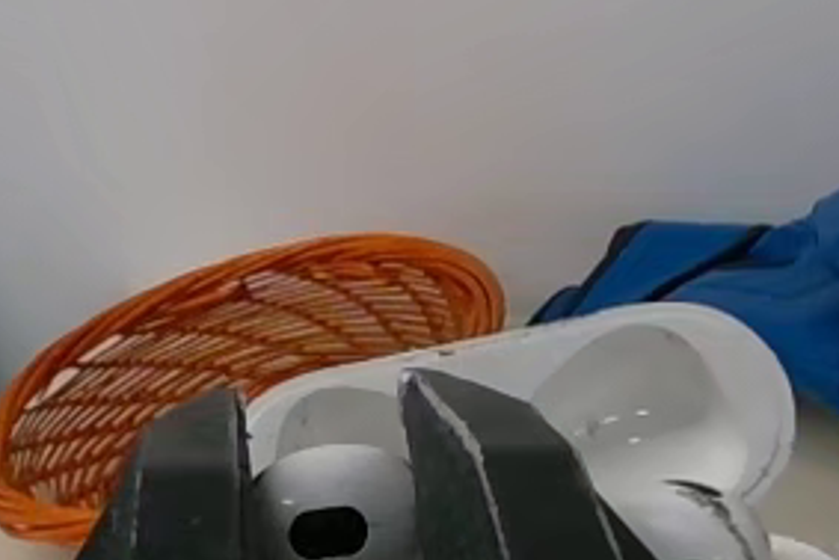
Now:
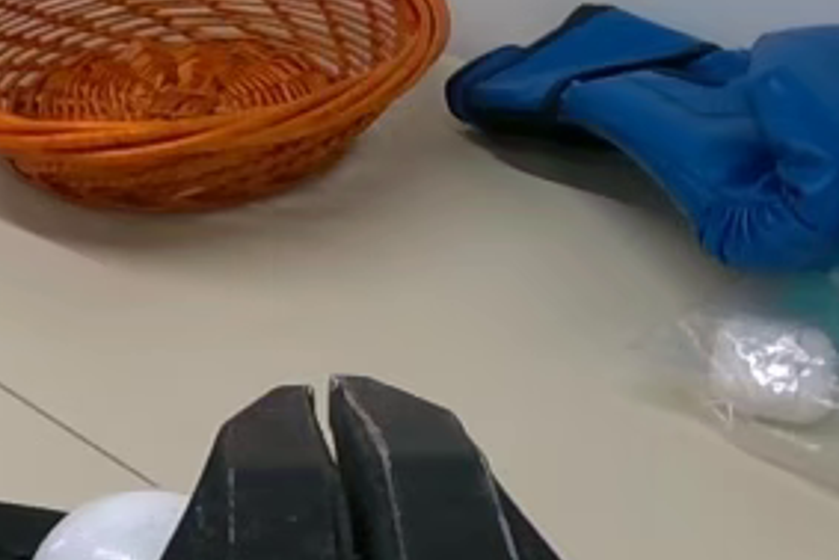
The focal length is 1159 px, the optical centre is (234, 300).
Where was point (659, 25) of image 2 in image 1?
[703, 223]
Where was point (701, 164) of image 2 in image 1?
[812, 345]
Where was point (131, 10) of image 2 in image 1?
[190, 369]
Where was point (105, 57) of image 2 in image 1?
hidden
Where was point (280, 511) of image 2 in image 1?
on the gripper
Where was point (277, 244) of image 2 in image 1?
hidden
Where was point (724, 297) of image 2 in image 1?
out of view
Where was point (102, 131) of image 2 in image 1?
hidden
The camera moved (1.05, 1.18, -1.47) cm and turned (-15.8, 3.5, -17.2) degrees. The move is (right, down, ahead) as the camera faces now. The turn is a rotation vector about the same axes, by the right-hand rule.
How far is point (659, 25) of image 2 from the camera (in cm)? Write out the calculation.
Same point in image 1: (703, 223)
Lens distortion: small
Corrected for the turn = (703, 223) rotated by (15.8, -3.5, 17.2) degrees = (690, 37)
Disparity in x = 690 - 659 = 31 px
Pixels from centre = 690 - 234 = 456 px
Depth = (focal length · move right - pixels from centre · move ahead) / disparity = (1159 · 1.05 - 456 · (-1.47)) / 31 = (1216.95 - (-670.32)) / 31 = 1887.27 / 31 = 60.9 cm
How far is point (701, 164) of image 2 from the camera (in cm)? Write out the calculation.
Same point in image 1: (812, 345)
Lens distortion: small
Corrected for the turn = (812, 345) rotated by (15.8, -3.5, 17.2) degrees = (740, 186)
Disparity in x = 740 - 701 = 39 px
Pixels from centre = 740 - 234 = 506 px
Depth = (focal length · move right - pixels from centre · move ahead) / disparity = (1159 · 1.05 - 506 · (-1.47)) / 39 = (1216.95 - (-743.82)) / 39 = 1960.77 / 39 = 50.3 cm
